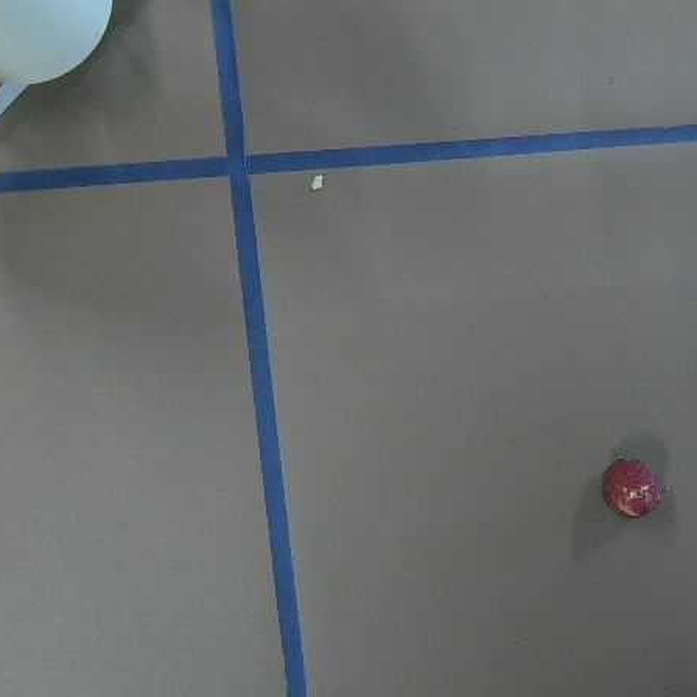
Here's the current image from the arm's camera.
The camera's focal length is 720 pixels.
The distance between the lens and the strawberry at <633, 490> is 37.1cm.
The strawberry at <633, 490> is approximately 3.0cm in width.
